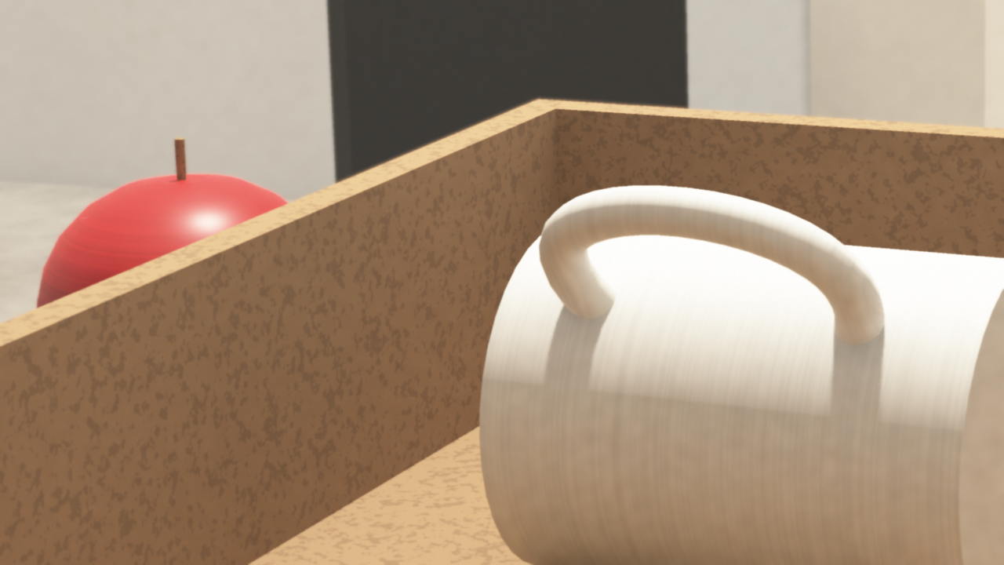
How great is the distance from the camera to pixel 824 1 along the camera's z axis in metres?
3.536

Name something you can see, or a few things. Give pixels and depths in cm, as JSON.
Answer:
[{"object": "mug", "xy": [741, 392], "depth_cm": 61.7}]

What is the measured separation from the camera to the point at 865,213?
2.537ft

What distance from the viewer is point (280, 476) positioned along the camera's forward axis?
69.6cm

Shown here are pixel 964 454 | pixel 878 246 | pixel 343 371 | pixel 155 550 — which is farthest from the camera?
pixel 878 246

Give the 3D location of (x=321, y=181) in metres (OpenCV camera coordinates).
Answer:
(-0.254, -0.142, 4.389)

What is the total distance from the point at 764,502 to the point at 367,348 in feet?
0.464

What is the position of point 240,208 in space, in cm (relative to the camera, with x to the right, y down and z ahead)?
(-6.3, -1.8, 75.0)

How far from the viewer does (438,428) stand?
0.763 m

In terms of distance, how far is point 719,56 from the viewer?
13.479ft

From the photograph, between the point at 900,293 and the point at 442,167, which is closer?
the point at 900,293

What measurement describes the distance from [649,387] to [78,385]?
0.115 meters

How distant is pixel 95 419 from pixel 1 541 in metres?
0.037

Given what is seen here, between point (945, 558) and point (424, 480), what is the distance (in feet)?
0.566

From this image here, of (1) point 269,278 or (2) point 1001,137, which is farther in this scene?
(2) point 1001,137

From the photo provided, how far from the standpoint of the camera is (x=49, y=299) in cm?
75.2

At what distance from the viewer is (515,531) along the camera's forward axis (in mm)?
652

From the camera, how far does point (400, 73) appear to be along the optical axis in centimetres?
344.4
